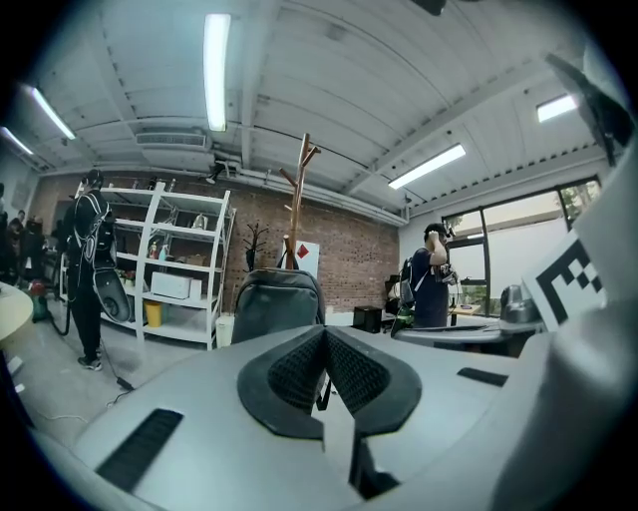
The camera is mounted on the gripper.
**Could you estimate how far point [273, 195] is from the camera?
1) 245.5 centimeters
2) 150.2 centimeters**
1

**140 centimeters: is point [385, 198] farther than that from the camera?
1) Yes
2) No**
1

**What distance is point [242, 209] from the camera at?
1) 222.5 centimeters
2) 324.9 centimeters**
1

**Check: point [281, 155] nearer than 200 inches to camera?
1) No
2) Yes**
2

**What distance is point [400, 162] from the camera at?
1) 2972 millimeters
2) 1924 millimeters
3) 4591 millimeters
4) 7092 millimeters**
2

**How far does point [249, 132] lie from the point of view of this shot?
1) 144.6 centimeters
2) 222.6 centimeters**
1

